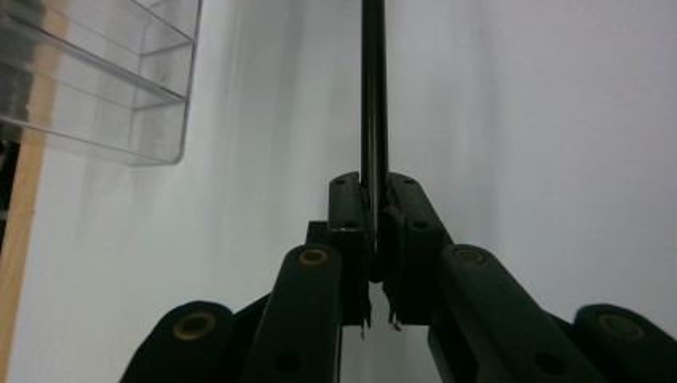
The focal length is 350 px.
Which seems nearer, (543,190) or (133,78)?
(543,190)

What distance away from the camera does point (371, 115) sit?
0.10m

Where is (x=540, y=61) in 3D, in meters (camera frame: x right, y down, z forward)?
(0.084, -0.054, 0.143)

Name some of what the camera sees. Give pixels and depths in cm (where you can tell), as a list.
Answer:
- rod (374, 104): 9.6 cm
- clear box (104, 80)

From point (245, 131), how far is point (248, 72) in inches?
1.49

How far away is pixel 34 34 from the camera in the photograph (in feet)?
0.51

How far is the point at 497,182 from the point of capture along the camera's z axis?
0.471 feet

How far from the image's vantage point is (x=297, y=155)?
0.19 metres

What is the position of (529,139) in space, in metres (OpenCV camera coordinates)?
(0.078, -0.021, 0.141)

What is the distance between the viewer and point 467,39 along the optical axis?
0.516 feet

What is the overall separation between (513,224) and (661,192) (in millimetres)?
48

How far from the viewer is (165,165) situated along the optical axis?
0.761ft

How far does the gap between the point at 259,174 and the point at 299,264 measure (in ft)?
0.44

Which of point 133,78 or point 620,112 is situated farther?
point 133,78

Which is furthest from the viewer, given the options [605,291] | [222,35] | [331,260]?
[222,35]

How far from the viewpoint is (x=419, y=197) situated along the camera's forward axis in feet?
0.30

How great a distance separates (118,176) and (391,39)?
0.703 ft

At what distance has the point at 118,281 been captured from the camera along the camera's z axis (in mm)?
237
